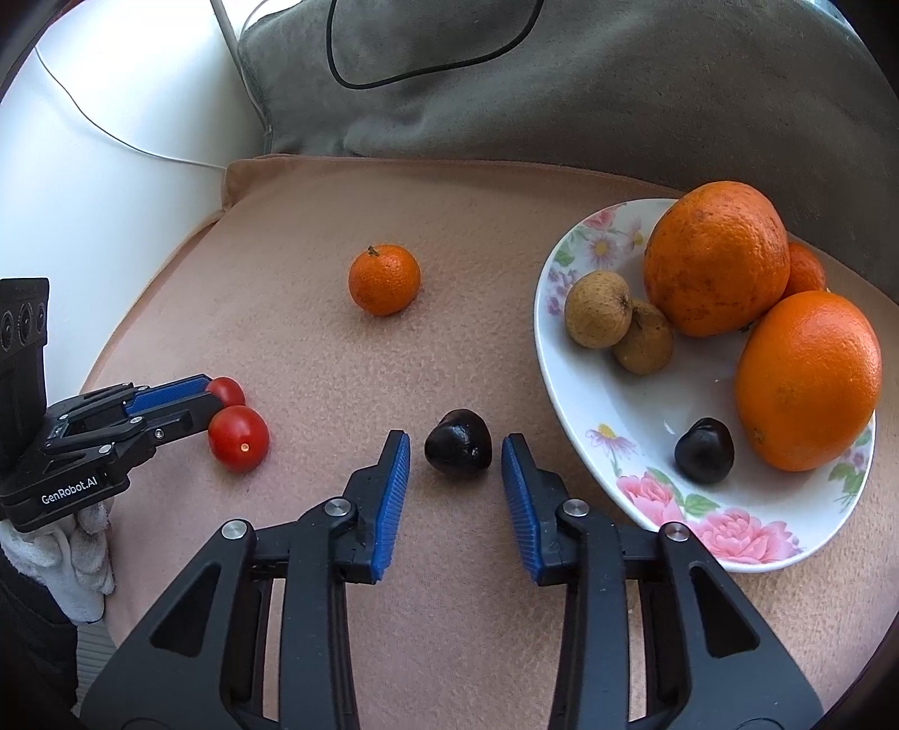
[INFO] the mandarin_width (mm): 37
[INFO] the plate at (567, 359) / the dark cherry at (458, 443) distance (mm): 47
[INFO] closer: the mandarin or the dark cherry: dark cherry
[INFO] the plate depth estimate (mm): 113
